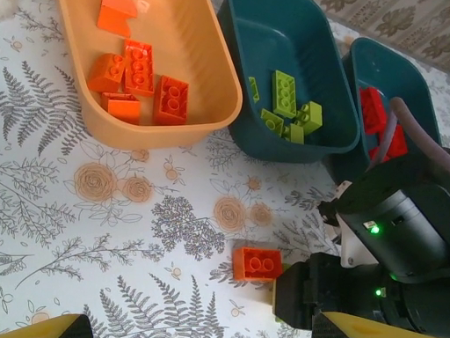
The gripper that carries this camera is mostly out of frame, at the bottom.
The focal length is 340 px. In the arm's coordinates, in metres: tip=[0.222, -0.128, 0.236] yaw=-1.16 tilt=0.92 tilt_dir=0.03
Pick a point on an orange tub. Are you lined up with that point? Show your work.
Orange tub: at (177, 22)
Where the gripper would land, going straight down: (81, 336)
Error right in the image ≈ 0.071 m
Error up in the image ≈ 0.361 m
Image right, in the arm's axes = (cos(yaw), sin(yaw)) = (cos(-1.16), sin(-1.16)) = (0.399, -0.917)
Image up, in the arm's axes = (-sin(yaw), cos(yaw)) = (0.917, 0.399)
Move = error right * image right + error up * image up = 0.071 * (0.399, -0.917) + 0.361 * (0.917, 0.399) = (0.359, 0.079) m
Goal = tip + move = (0.222, -0.128) + (0.359, 0.079) = (0.581, -0.049) m
Length of the move = sqrt(0.359^2 + 0.079^2) = 0.368 m
Lined up (within 0.02 m)? 0.368 >= 0.02, so no
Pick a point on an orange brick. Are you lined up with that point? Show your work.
Orange brick: at (107, 71)
Where the gripper would land, going straight down: (81, 336)
Error right in the image ≈ -0.007 m, ignoring height (the point only appears right of the landing spot because of the viewpoint)
Error up in the image ≈ 0.242 m
Image right, in the arm's axes = (cos(yaw), sin(yaw)) = (cos(-1.16), sin(-1.16)) = (0.399, -0.917)
Image up, in the arm's axes = (-sin(yaw), cos(yaw)) = (0.917, 0.399)
Move = error right * image right + error up * image up = -0.007 * (0.399, -0.917) + 0.242 * (0.917, 0.399) = (0.219, 0.103) m
Goal = tip + move = (0.222, -0.128) + (0.219, 0.103) = (0.441, -0.025) m
Length of the move = sqrt(0.219^2 + 0.103^2) = 0.242 m
Lined up (within 0.02 m)? 0.242 >= 0.02, so no
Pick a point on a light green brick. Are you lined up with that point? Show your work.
Light green brick: at (308, 117)
Where the gripper would land, going straight down: (81, 336)
Error right in the image ≈ 0.247 m
Error up in the image ≈ 0.261 m
Image right, in the arm's axes = (cos(yaw), sin(yaw)) = (cos(-1.16), sin(-1.16)) = (0.399, -0.917)
Image up, in the arm's axes = (-sin(yaw), cos(yaw)) = (0.917, 0.399)
Move = error right * image right + error up * image up = 0.247 * (0.399, -0.917) + 0.261 * (0.917, 0.399) = (0.338, -0.122) m
Goal = tip + move = (0.222, -0.128) + (0.338, -0.122) = (0.560, -0.250) m
Length of the move = sqrt(0.338^2 + (-0.122)^2) = 0.359 m
Lined up (within 0.02 m)? 0.359 >= 0.02, so no
